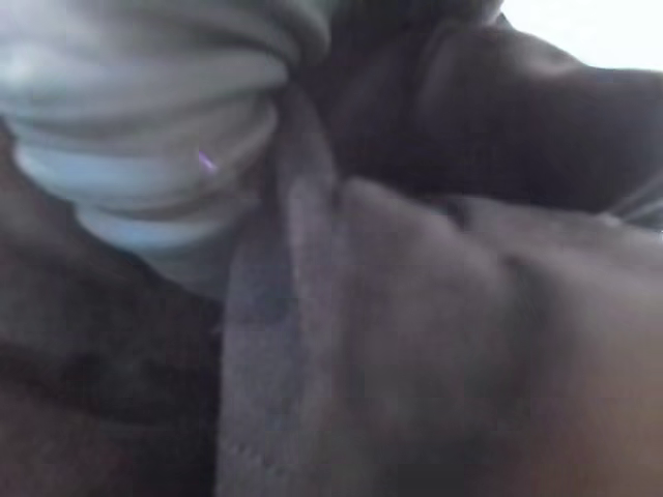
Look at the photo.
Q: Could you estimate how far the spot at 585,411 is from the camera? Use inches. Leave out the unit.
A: 1.2
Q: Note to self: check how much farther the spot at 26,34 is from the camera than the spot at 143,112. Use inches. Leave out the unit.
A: 1.0
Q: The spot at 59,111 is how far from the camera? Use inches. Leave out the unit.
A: 1.7
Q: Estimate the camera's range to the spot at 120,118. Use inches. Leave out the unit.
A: 1.8
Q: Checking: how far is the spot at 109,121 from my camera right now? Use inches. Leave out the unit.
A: 1.8
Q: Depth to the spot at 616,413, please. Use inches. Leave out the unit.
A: 1.1
